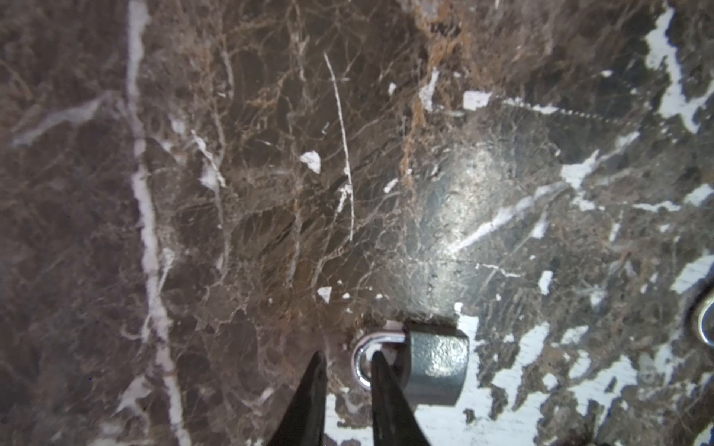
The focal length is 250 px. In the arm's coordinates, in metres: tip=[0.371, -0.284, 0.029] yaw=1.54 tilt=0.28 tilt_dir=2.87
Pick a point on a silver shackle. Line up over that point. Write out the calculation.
Silver shackle: pixel (358, 372)
Where the gripper would land: (341, 333)
Error right in the image: about 0.007 m
Error up in the image: about -0.017 m
Image right, in the arm's axes = (cos(yaw), sin(yaw)) = (cos(1.54), sin(1.54)) = (0.031, 1.000)
Image up, in the arm's axes = (-sin(yaw), cos(yaw)) = (-1.000, 0.031)
Move = error right * image right + error up * image up = 0.007 * (0.031, 1.000) + (-0.017) * (-1.000, 0.031) = (0.017, 0.006) m
New position = tip + move = (0.371, -0.284) + (0.017, 0.006) = (0.388, -0.278) m
Distance to move = sqrt(0.017^2 + 0.006^2) = 0.018 m
Already lined up (within 0.02 m)? 0.018 < 0.02, so yes
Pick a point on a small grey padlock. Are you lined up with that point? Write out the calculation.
Small grey padlock: pixel (434, 362)
Where the gripper would land: (341, 333)
Error right in the image: about 0.039 m
Error up in the image: about -0.008 m
Image right, in the arm's axes = (cos(yaw), sin(yaw)) = (cos(1.54), sin(1.54)) = (0.031, 1.000)
Image up, in the arm's axes = (-sin(yaw), cos(yaw)) = (-1.000, 0.031)
Move = error right * image right + error up * image up = 0.039 * (0.031, 1.000) + (-0.008) * (-1.000, 0.031) = (0.009, 0.039) m
New position = tip + move = (0.371, -0.284) + (0.009, 0.039) = (0.380, -0.245) m
Distance to move = sqrt(0.009^2 + 0.039^2) = 0.040 m
Lined up (within 0.02 m)? 0.040 >= 0.02, so no
